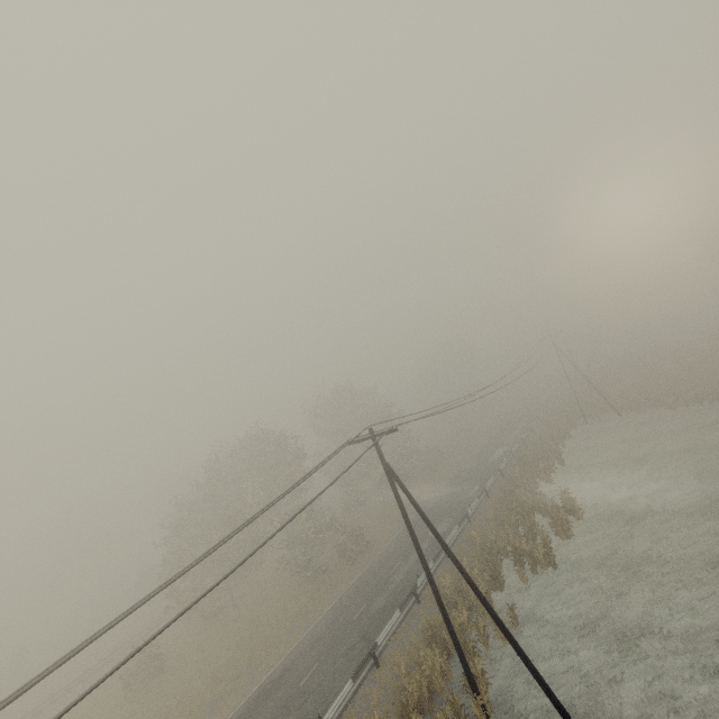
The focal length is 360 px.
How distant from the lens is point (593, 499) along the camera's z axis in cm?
2812

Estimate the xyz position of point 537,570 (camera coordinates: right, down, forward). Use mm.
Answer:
(11114, 13147, 22438)

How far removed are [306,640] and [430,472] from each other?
31468 millimetres

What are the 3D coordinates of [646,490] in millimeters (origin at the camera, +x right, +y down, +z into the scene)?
(20984, 9568, 26281)

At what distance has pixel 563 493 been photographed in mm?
28016

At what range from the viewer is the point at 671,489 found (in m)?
25.1

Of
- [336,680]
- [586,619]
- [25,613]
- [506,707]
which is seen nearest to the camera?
[506,707]

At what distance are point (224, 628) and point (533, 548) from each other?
2671 cm

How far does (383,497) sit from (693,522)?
104ft

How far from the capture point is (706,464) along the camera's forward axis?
26.3 metres

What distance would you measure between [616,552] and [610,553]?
304mm

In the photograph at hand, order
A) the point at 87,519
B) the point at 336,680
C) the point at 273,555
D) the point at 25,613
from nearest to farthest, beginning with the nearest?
the point at 336,680
the point at 273,555
the point at 87,519
the point at 25,613

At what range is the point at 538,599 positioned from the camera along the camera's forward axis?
65.4 feet

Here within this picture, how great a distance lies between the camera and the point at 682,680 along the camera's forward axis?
43.1ft

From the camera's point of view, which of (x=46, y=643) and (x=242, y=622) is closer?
(x=242, y=622)

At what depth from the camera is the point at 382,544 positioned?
3466 cm

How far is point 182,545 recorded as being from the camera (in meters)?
31.2

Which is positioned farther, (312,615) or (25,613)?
(25,613)

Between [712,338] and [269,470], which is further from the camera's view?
[712,338]

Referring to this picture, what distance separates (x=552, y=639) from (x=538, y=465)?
2340 centimetres

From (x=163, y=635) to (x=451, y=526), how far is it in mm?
29327
